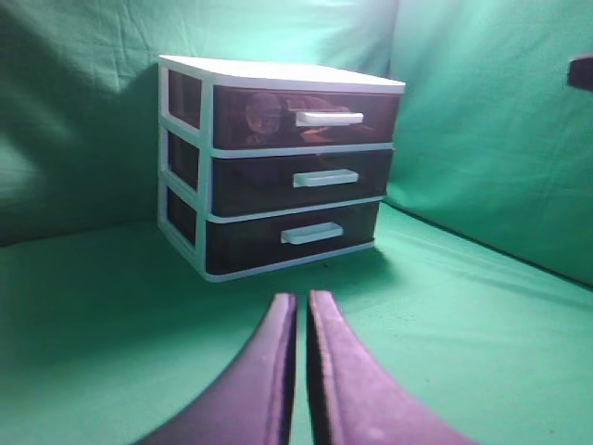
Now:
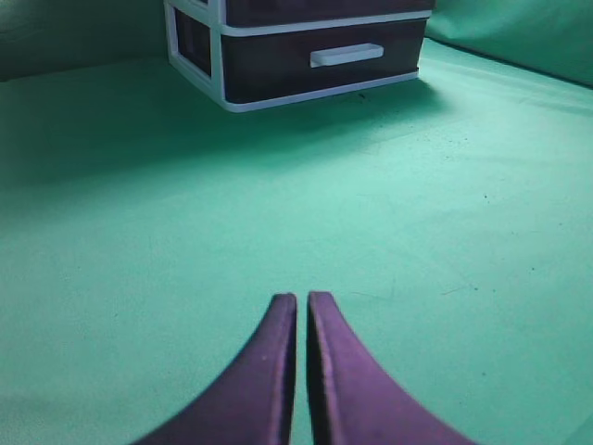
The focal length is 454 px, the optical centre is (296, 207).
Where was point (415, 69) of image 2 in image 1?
[372, 240]
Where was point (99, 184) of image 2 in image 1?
[87, 364]
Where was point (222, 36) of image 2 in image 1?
[207, 221]
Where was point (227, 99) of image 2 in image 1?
[207, 271]
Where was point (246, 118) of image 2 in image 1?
[223, 289]
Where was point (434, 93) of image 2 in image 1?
[387, 263]
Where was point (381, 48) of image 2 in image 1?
[341, 228]
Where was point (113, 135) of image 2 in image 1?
[102, 309]
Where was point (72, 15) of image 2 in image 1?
[77, 189]
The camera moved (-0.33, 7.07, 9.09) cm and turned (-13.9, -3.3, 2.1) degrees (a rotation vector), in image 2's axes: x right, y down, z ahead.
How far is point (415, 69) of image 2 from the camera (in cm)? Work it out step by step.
Same point in image 1: (372, 240)
Lens distortion: small
With the camera's turn undone = (372, 240) rotated by (13.9, 3.3, -2.1) degrees = (400, 125)
Parallax in y = 125 - 69 = 56 px
Pixels from centre = 125 - 207 = -82 px
Depth = (focal length × move down - pixels from centre × move ahead) / parallax = (454 × 7.07 - (-82) × 9.09) / 56 = (3209.78 - (-745.38)) / 56 = 3955.16 / 56 = 70.6 cm
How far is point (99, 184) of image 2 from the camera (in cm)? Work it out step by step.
Same point in image 1: (87, 364)
Lens distortion: small
With the camera's turn undone = (87, 364) rotated by (13.9, 3.3, -2.1) degrees = (131, 252)
Parallax in y = 252 - 184 = 68 px
Pixels from centre = 252 - 207 = 45 px
Depth = (focal length × move down - pixels from centre × move ahead) / parallax = (454 × 7.07 - 45 × 9.09) / 68 = (3209.78 - 409.05) / 68 = 2800.73 / 68 = 41.2 cm
